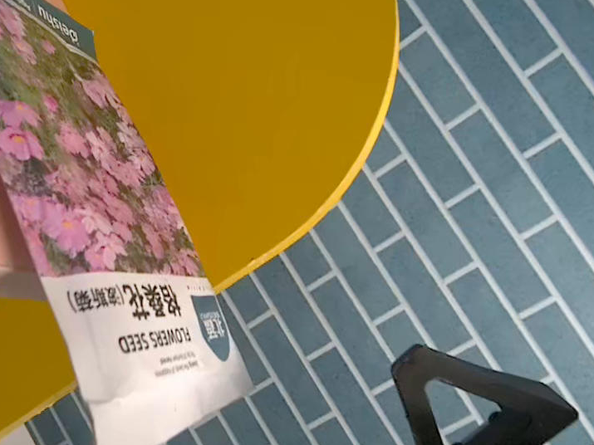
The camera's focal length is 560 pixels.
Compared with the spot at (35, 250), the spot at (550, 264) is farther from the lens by 498 mm.
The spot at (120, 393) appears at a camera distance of 128 mm.
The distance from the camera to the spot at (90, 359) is 124 mm.
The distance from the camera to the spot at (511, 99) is 612 mm.
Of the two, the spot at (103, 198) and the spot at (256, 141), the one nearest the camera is the spot at (103, 198).
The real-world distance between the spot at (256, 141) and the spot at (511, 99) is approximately 440 mm.
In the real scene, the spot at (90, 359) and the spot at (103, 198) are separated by 62 mm, point to point.
